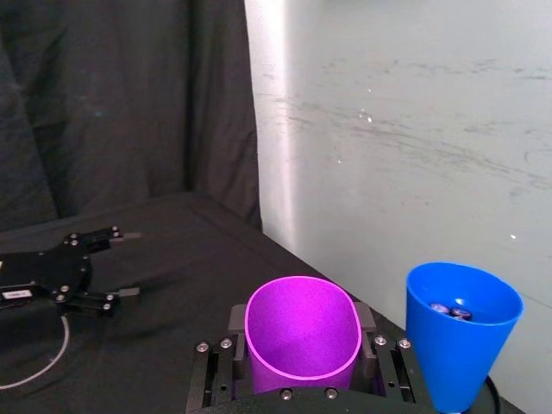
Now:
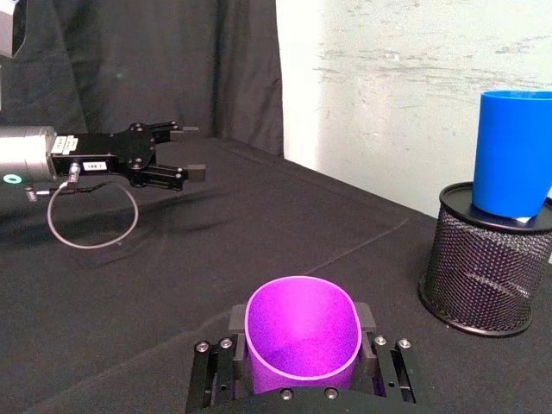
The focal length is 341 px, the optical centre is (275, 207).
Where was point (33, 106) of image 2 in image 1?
out of view
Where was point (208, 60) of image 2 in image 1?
[179, 117]
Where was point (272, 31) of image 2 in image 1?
[246, 85]
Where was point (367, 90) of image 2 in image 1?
[343, 147]
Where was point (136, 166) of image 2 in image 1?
[61, 298]
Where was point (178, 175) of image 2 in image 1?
[107, 306]
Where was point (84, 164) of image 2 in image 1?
[5, 294]
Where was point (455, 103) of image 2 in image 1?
[427, 174]
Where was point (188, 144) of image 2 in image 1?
[158, 201]
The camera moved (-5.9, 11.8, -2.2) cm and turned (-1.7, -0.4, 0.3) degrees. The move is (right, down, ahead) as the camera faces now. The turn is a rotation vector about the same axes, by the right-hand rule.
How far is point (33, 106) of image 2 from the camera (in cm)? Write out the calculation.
Same point in image 1: out of view, so can't triangulate
Depth ≈ 64.5 cm
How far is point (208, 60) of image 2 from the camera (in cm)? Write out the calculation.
Same point in image 1: (179, 117)
Lens distortion: small
With the camera's turn undone = (179, 117) rotated by (1.7, 0.4, -0.3) degrees = (180, 107)
Disparity in y = 107 − 60 = 47 px
Pixels from centre = 107 − 207 = -100 px
Depth = (focal length × move down − pixels from centre × move ahead) ÷ disparity = (341 × 11.8 − (-100) × (-2.2)) ÷ 47 = (4023.8 − 220) ÷ 47 = 3803.8 ÷ 47 = 80.9 cm
